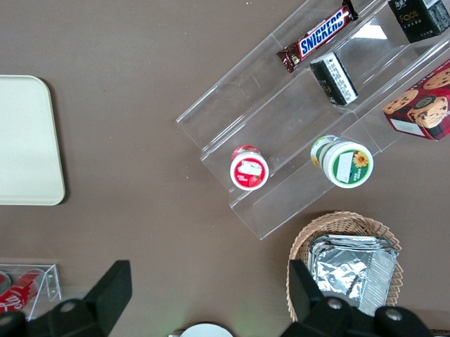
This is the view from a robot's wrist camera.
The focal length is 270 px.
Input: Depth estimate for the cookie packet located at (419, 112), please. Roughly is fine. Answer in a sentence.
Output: That's 309 mm.
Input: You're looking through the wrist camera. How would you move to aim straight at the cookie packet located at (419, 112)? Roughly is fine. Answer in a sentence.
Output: You'd go 229 mm to the right and 98 mm up.
